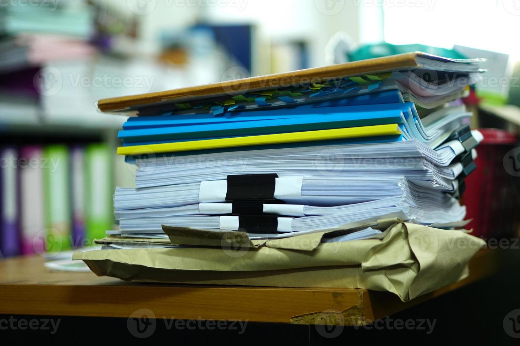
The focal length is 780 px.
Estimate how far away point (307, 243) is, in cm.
84.5
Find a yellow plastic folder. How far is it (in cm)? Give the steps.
Location: (265, 140)
Endpoints: (117, 151), (398, 128)
Size in the image = √((398 − 117)² + (151 − 128)²) = 282 px
Physical size ≈ 33.1 cm
Depth = focal length × physical size ÷ size in the image = 780 × 33.1 ÷ 282 = 91.6 cm
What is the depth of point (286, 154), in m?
0.92
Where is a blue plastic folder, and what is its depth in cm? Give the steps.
Location: (272, 124)
Endpoints: (118, 137), (401, 114)
Size in the image = √((401 − 118)² + (137 − 114)²) = 284 px
Physical size ≈ 33.3 cm
Depth = focal length × physical size ÷ size in the image = 780 × 33.3 ÷ 284 = 91.5 cm
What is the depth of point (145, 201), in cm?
97.4
